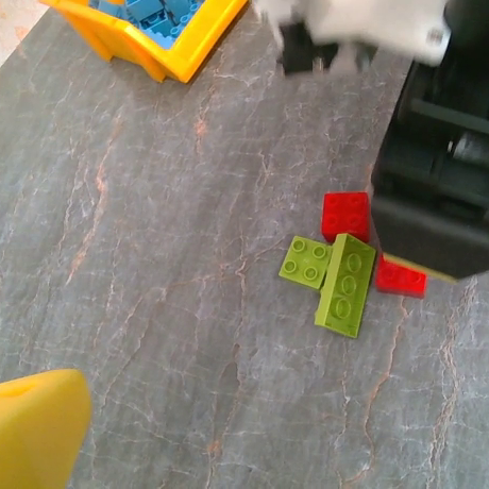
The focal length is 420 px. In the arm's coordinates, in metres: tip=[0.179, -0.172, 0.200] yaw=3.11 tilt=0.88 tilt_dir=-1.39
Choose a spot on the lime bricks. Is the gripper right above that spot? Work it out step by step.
Lime bricks: at (347, 285)
Spot straight below the gripper: (377, 404)
Error right in the image ≈ -0.013 m
Error up in the image ≈ 0.075 m
Image right, in the arm's axes = (cos(yaw), sin(yaw)) = (cos(3.11), sin(3.11)) = (-1.000, 0.032)
Image up, in the arm's axes = (-sin(yaw), cos(yaw)) = (-0.032, -1.000)
Move = error right · image right + error up · image up = -0.013 · (-1.000, 0.032) + 0.075 · (-0.032, -1.000) = (0.011, -0.075) m
Goal = tip + move = (0.179, -0.172) + (0.011, -0.075) = (0.190, -0.247) m
Length of the move = √(0.011² + (-0.075)²) = 0.076 m
Lined up (within 0.02 m)? 0.076 ≥ 0.02, so no
